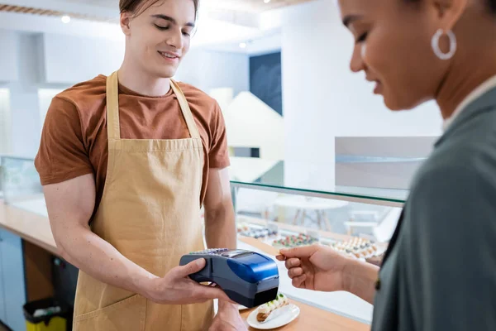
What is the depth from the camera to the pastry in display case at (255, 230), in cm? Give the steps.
Edge pixels: (237, 229), (278, 231)
True size parallel to the image plane: about 20.5 cm
Size in the image = sqrt((278 - 237)^2 + (231 - 229)^2) = 41 px
Focal length: about 450 px
Depth = focal length * true size / size in the image = 450 * 20.5 / 41 = 225.0 cm
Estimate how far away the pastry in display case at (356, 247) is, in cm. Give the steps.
Edge pixels: (337, 242), (373, 255)
True size parallel to the image plane: about 17.9 cm
Size in the image = sqrt((373 - 337)^2 + (255 - 242)^2) = 38 px
Depth = focal length * true size / size in the image = 450 * 17.9 / 38 = 212.0 cm
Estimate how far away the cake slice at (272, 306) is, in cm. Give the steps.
Edge pixels: (256, 318), (286, 296)
True size parallel to the image plane: about 11.5 cm
Size in the image = sqrt((286 - 256)^2 + (318 - 296)^2) = 37 px
Depth = focal length * true size / size in the image = 450 * 11.5 / 37 = 139.9 cm
